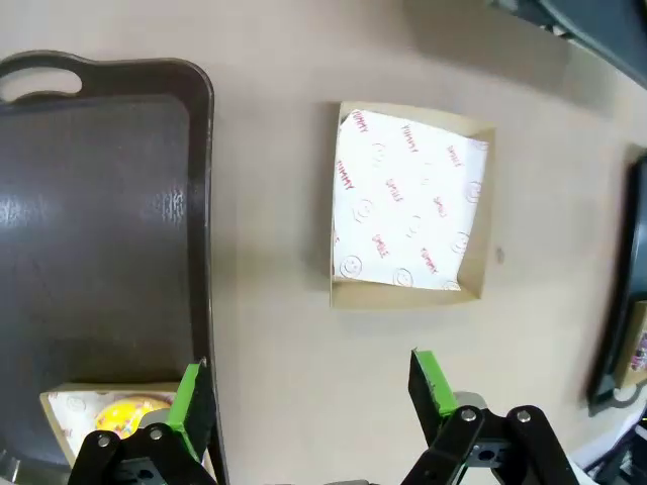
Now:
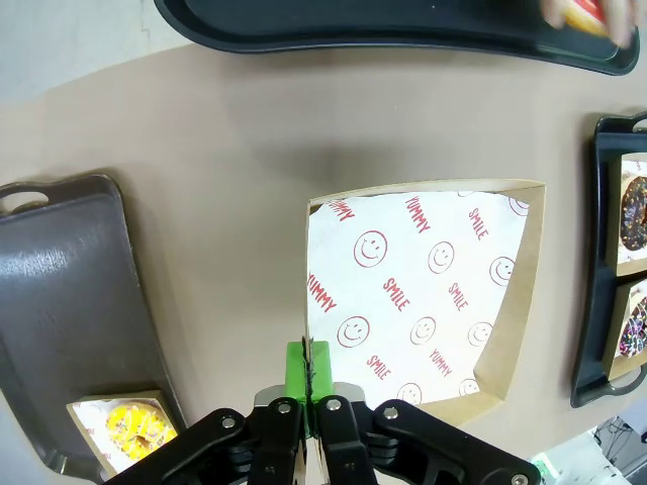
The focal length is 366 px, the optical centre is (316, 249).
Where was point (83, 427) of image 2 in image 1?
[58, 427]
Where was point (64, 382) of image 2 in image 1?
[36, 361]
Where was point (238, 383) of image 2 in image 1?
[292, 377]
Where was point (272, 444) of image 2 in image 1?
on the gripper
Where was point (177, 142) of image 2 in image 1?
[287, 58]
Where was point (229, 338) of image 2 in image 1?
[297, 318]
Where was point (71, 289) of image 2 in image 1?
[79, 225]
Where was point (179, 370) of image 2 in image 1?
[217, 357]
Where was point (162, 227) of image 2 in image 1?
[242, 158]
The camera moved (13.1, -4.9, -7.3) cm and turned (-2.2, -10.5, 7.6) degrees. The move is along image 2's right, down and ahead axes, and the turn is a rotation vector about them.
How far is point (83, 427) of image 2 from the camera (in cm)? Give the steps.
In image 1: (58, 427)
Lens distortion: too large to triangulate
Depth by eye: about 33.8 cm
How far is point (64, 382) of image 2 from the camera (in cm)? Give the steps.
In image 1: (36, 361)
Lens distortion: too large to triangulate
Depth by eye: about 35.3 cm
